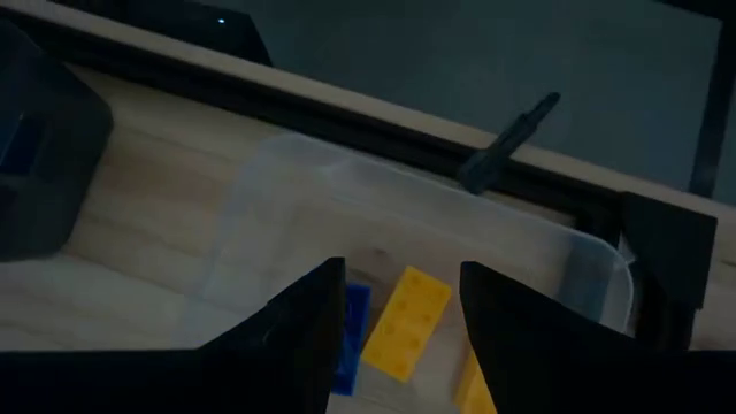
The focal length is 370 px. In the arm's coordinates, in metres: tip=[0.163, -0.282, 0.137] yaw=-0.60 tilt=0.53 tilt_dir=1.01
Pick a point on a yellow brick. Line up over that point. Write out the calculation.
Yellow brick: pixel (420, 297)
Going straight down, the gripper lands at: (392, 272)
Gap right in the picture ≈ 0.016 m
Gap up in the picture ≈ -0.015 m
Picture right, in the arm's axes = (cos(yaw), sin(yaw)) = (cos(-0.60), sin(-0.60)) = (0.825, -0.565)
Picture up, in the arm's axes = (-sin(yaw), cos(yaw)) = (0.565, 0.825)
Move = gap right · picture right + gap up · picture up = 0.016 · (0.825, -0.565) + (-0.015) · (0.565, 0.825) = (0.005, -0.021) m
Goal = tip + move = (0.163, -0.282) + (0.005, -0.021) = (0.168, -0.303) m
Distance to move = √(0.005² + (-0.021)²) = 0.022 m
Lined up to begin with (within 0.02 m)? 0.022 ≥ 0.02, so no
